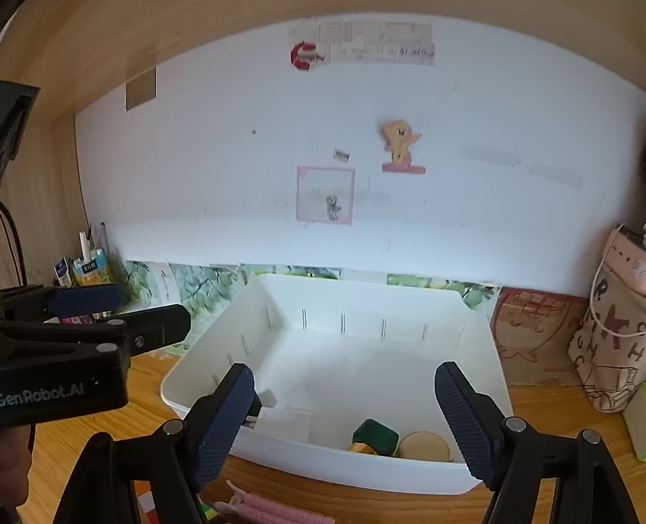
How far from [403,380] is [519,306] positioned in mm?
197

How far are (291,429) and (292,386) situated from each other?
0.293 ft

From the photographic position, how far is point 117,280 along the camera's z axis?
0.53 metres

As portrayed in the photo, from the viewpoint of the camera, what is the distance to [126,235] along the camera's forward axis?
0.47 metres

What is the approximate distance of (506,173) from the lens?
0.908 ft

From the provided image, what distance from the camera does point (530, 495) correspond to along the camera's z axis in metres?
0.04

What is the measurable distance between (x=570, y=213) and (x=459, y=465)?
329mm

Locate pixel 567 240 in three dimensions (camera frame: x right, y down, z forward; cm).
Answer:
(31.9, -3.8, 27.9)

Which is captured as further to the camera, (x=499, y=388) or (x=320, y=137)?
(x=320, y=137)

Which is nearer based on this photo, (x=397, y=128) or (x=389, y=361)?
(x=397, y=128)

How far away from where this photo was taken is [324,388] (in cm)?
32.6

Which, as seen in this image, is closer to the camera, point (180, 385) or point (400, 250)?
point (180, 385)

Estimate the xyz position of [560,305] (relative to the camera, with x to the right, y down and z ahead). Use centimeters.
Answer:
(34.6, 5.5, 31.3)

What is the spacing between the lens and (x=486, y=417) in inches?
2.62

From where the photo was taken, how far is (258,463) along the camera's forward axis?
0.743ft

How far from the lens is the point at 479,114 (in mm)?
260

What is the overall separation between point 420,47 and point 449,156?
0.14 meters

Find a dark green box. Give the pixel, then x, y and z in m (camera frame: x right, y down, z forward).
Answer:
(376, 435), at (0.047, 0.155, 0.222)

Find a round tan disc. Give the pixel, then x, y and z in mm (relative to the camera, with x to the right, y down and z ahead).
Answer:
(423, 446), at (94, 176, 222)
